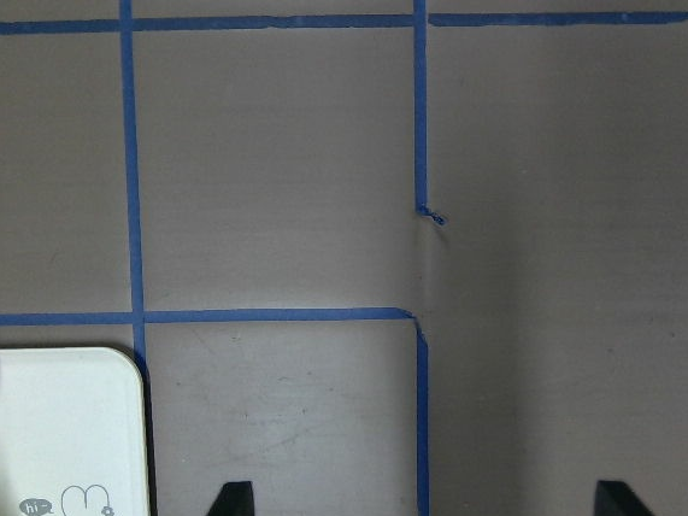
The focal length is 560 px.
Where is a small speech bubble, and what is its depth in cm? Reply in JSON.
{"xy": [34, 506], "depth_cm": 48.3}
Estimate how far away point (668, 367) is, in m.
0.48
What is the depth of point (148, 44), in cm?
45.7
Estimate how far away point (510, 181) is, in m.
0.47
